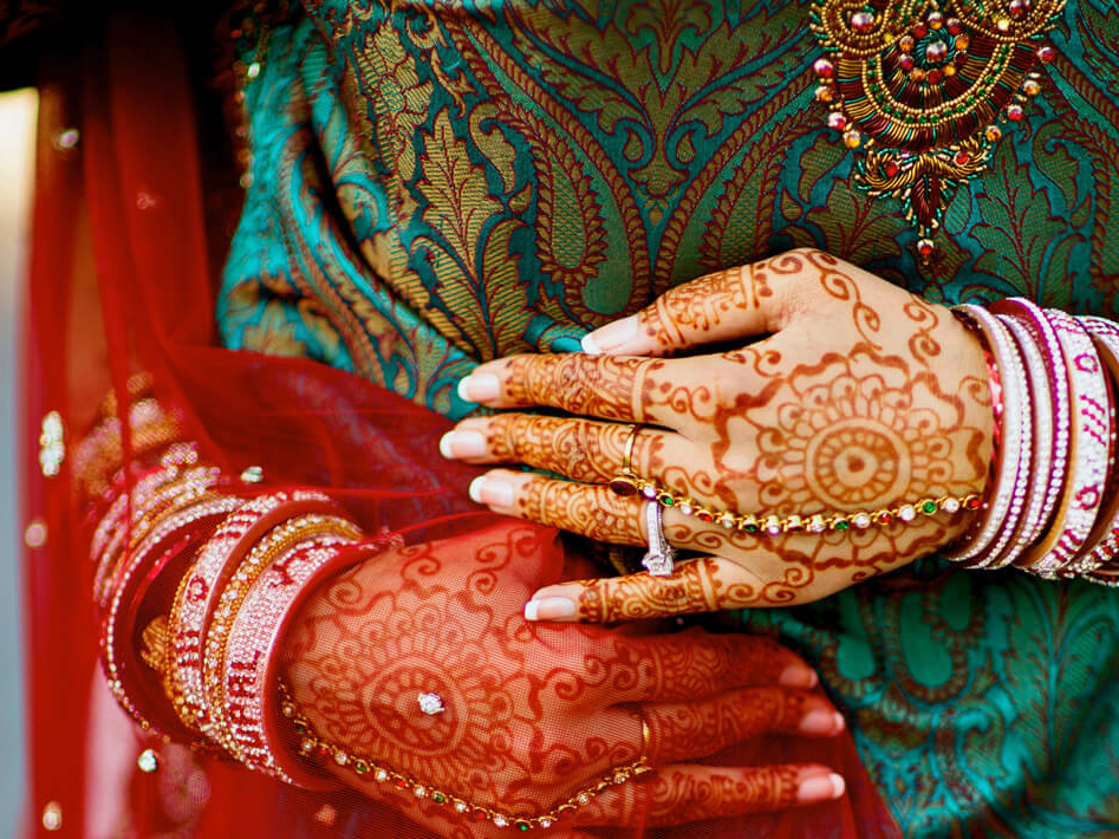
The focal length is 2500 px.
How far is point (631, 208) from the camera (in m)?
0.71
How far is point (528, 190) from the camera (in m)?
0.71
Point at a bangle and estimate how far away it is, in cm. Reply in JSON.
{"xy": [1079, 447], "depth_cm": 70.6}
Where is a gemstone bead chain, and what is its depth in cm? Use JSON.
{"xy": [798, 524], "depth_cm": 69.8}
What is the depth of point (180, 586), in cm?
73.5
